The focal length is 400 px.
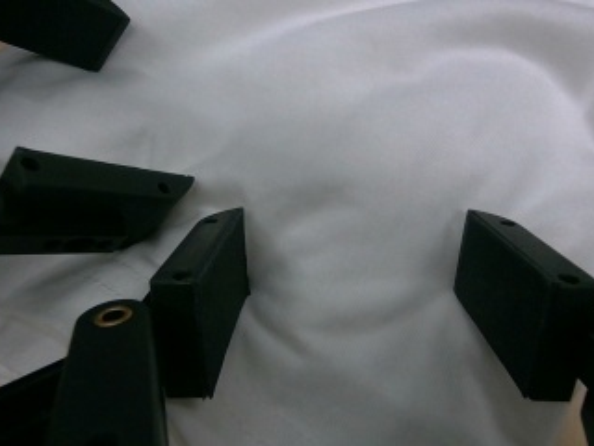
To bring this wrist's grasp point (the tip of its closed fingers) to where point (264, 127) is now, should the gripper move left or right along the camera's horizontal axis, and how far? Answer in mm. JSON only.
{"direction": "left", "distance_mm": 22}

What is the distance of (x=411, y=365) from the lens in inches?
3.41

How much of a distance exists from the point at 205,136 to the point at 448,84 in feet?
0.22

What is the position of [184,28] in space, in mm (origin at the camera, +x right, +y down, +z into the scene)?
(-35, -61, 128)

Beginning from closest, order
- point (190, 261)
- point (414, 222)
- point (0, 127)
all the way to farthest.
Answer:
point (190, 261), point (414, 222), point (0, 127)

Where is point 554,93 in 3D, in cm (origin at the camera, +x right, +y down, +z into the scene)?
(7.1, -3.6, 10.8)

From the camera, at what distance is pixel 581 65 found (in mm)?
108

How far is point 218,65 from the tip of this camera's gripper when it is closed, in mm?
66

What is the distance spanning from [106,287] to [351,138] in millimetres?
70

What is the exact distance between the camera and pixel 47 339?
0.10 meters

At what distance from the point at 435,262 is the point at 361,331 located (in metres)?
0.02

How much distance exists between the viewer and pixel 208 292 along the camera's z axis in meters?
0.07

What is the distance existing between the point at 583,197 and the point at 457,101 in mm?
39

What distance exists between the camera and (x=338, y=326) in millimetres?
90

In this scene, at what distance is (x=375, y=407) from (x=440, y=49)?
0.316 ft

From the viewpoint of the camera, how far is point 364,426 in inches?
3.29

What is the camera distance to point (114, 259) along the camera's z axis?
100mm

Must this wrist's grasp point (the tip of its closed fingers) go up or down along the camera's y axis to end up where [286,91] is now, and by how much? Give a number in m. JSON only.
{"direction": "up", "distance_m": 0.043}

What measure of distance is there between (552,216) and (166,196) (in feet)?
0.29

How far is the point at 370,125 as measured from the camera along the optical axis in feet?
0.34

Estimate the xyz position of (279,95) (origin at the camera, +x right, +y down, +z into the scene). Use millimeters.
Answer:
(-5, -35, 112)

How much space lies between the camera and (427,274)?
0.09m

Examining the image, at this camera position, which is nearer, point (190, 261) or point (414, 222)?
point (190, 261)

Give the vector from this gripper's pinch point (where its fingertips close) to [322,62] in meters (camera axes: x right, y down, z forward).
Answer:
(-0.006, -0.052, 0.003)

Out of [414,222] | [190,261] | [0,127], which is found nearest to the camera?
[190,261]

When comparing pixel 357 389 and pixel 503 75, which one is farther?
pixel 503 75

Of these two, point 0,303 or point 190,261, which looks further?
point 0,303
